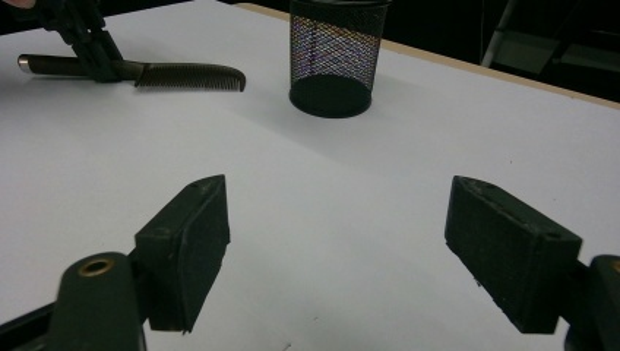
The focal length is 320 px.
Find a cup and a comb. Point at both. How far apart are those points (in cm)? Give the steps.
Cup: pixel (337, 25), depth ≈ 24.0 cm
Comb: pixel (186, 76), depth ≈ 33.0 cm
Offset across the image ≈ 15.0 cm
Depth offset = 33.0 - 24.0 = 9.0 cm
Distance = sqrt(offset across the image^2 + depth offset^2) = sqrt(15.0^2 + 9.0^2) = 17.5 cm
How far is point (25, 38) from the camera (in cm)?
39.9
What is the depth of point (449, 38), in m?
1.661
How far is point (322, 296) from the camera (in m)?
0.163
